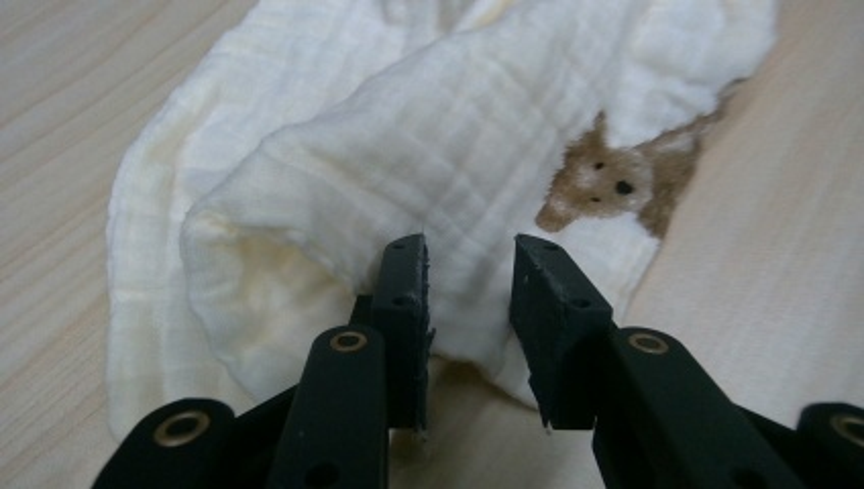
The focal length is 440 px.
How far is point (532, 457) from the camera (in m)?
0.10
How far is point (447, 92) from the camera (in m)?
0.11
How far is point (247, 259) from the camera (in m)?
0.10
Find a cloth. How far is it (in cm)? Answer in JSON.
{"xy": [373, 121], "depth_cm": 9.7}
